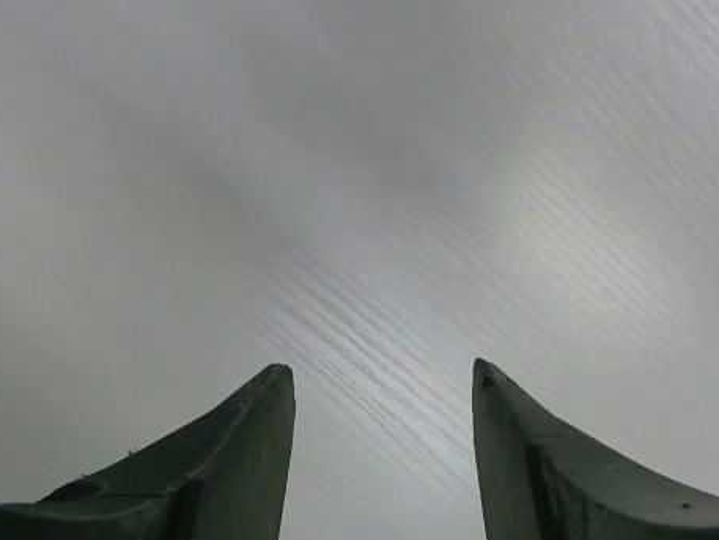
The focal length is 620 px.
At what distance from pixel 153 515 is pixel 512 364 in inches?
6.97

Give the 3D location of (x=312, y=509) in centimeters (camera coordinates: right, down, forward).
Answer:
(-2.0, 10.0, 25.1)

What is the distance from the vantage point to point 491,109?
7.69 inches

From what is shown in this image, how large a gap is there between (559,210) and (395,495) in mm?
129

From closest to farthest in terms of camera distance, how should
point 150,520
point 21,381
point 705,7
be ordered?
1. point 150,520
2. point 705,7
3. point 21,381

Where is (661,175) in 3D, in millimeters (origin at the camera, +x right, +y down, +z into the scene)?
(97, -30, 195)

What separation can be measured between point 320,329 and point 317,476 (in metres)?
0.07

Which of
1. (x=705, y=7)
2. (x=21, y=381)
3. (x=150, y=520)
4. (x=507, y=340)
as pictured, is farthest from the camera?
(x=21, y=381)

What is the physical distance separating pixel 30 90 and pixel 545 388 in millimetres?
207

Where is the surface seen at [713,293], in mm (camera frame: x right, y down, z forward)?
(120, 8, 204)

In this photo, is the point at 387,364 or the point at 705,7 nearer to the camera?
the point at 705,7

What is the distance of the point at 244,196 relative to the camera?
0.21 m

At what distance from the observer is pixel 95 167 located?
0.713ft

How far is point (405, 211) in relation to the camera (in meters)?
0.21

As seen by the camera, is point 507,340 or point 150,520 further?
point 507,340

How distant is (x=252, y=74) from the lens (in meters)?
0.20

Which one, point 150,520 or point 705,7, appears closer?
point 150,520

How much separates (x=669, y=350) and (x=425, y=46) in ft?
0.44

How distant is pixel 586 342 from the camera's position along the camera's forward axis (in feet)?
0.70

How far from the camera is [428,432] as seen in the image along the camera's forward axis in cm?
23.3

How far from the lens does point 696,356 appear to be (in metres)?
0.21

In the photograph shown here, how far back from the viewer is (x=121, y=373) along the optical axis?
0.795 ft

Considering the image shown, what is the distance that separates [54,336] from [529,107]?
0.19 meters
